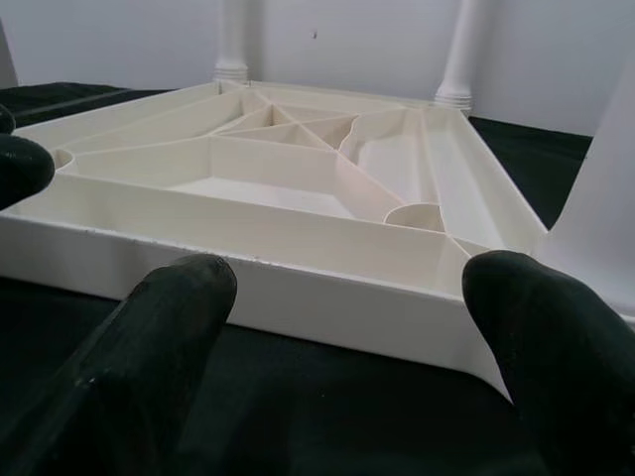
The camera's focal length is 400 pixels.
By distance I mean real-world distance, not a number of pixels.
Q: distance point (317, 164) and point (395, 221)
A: They're about 112 millimeters apart.
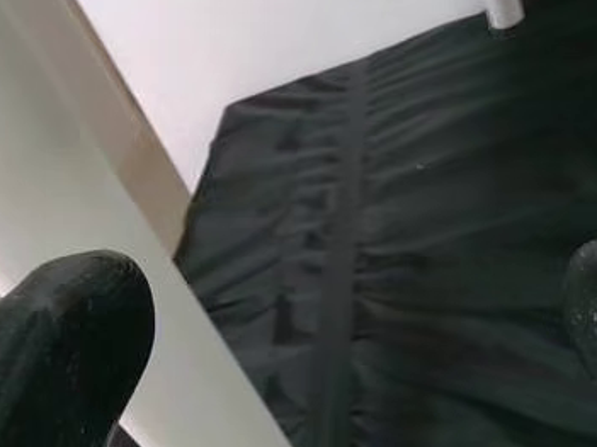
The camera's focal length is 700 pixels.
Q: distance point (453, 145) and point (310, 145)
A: They're about 131 millimeters apart.
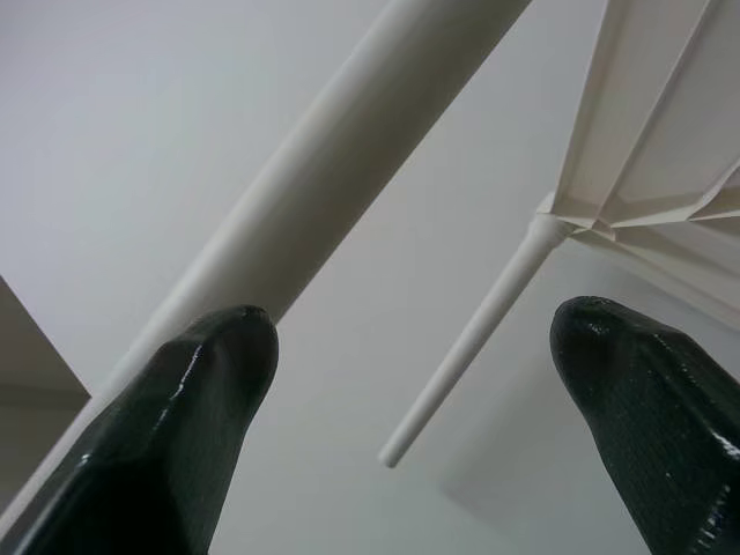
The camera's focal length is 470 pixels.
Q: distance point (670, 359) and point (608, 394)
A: They're about 20 millimeters apart.
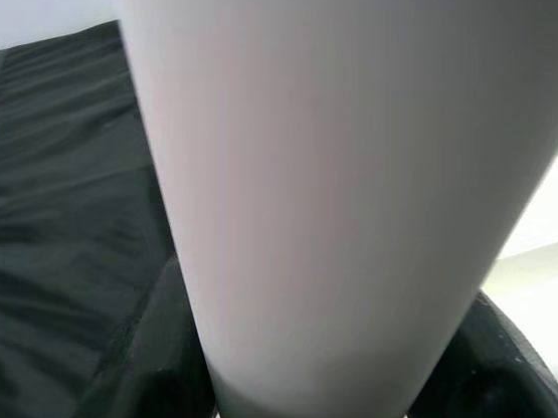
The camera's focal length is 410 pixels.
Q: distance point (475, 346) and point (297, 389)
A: They're about 28 millimeters apart.
